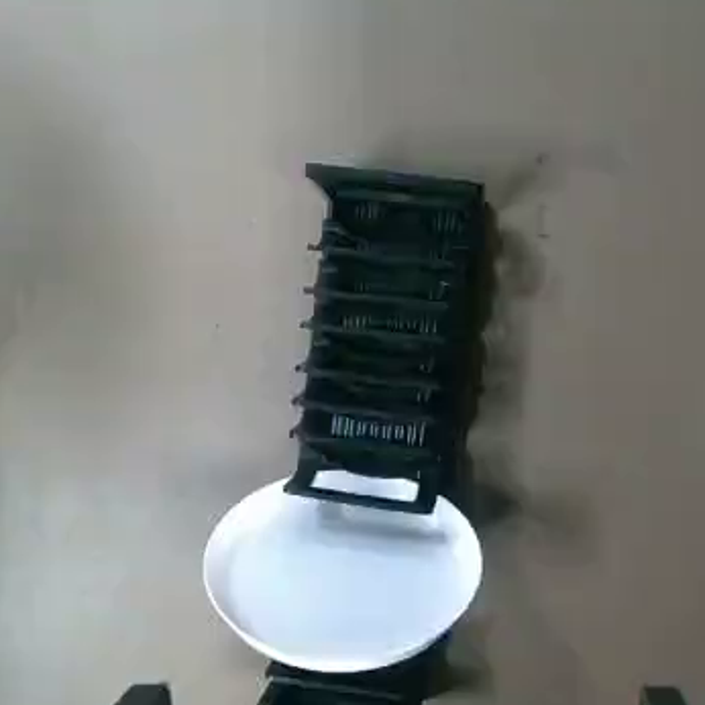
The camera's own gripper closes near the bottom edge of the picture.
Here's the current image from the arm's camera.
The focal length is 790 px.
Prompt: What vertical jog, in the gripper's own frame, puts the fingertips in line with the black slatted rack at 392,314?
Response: It's 0.080 m up in the gripper's frame.

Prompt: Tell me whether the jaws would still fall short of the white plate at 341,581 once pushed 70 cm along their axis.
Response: No.

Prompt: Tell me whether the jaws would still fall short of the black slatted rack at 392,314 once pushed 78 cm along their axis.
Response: No.

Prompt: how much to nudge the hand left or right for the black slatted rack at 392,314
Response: About 0.038 m left.

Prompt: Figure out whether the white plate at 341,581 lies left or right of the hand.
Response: Confirmed: left.

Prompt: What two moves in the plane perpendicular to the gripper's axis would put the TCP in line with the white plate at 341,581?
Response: Move 0.071 m left and 0.103 m down.

